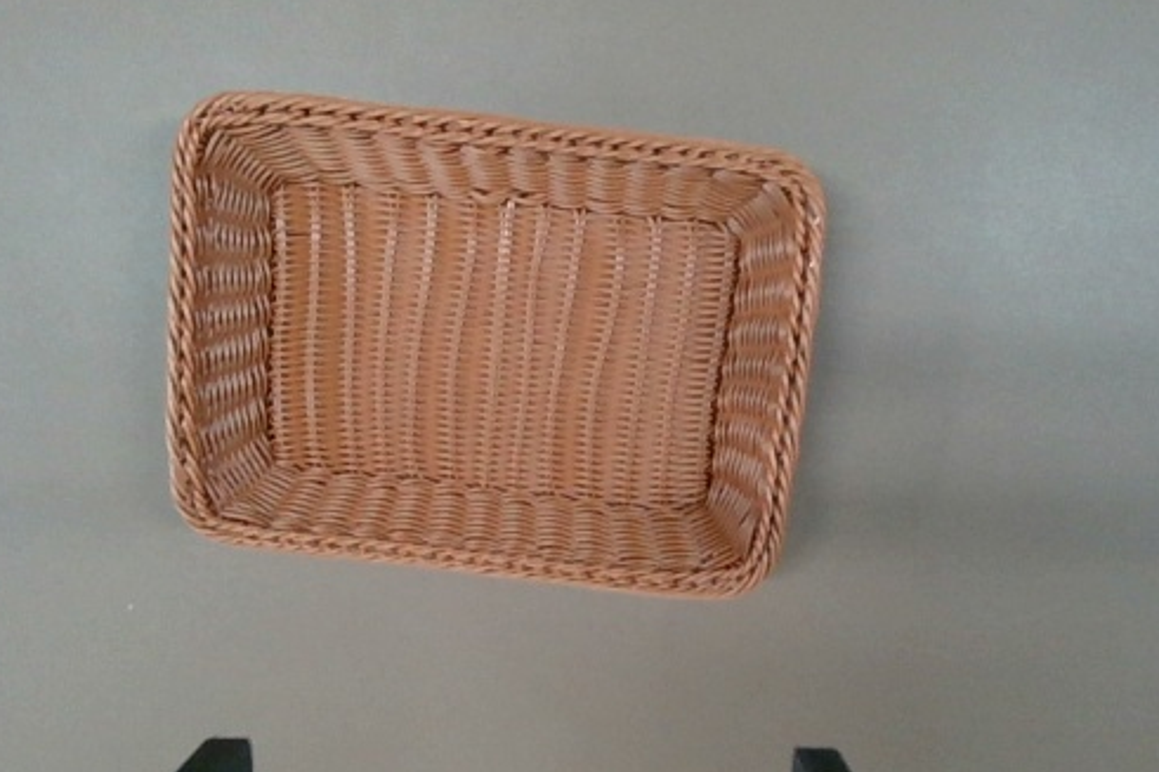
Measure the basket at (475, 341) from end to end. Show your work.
True size: about 34.3 cm
Endpoints: (172, 308), (805, 381)
Size in pixels = sqrt((805 - 172)^2 + (381 - 308)^2) = 637 px
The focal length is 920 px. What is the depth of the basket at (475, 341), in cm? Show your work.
Depth = focal length * true size / size in pixels = 920 * 34.3 / 637 = 49.5 cm
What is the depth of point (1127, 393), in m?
0.55
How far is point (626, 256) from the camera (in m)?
0.54
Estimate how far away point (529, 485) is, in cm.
56.5
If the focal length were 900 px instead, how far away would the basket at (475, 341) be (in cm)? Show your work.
Depth = focal length * true size / size in pixels = 900 * 34.3 / 637 = 48.5 cm
